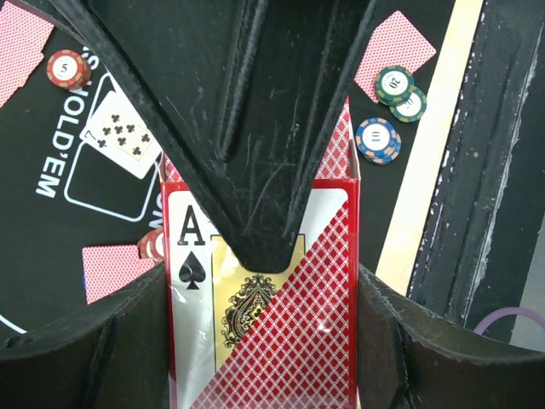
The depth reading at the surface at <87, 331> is 8.0 cm.
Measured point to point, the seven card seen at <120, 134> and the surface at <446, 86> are 35.7 cm apart.
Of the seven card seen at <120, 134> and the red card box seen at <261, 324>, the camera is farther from the seven card.
